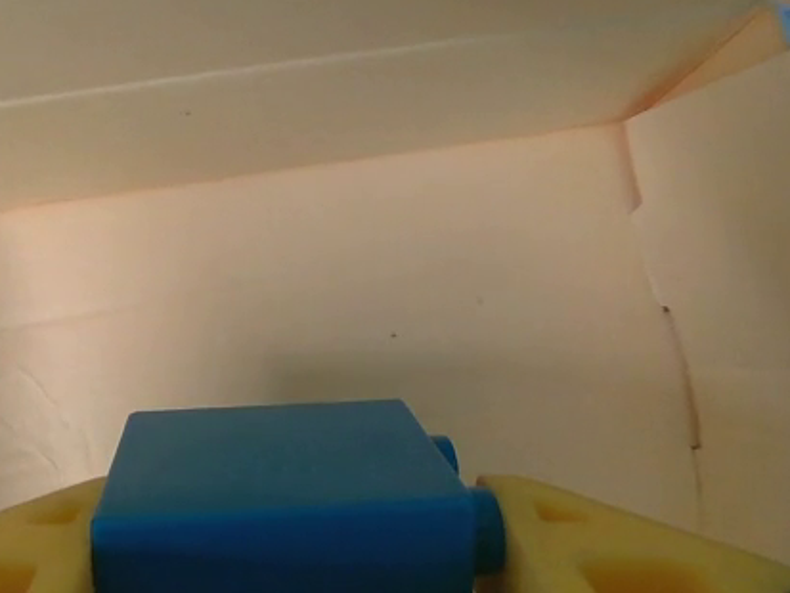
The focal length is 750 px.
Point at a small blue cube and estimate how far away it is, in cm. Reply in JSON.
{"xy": [282, 546], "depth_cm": 7.2}
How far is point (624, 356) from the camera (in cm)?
13.9
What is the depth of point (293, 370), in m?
0.134
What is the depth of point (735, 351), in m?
0.125
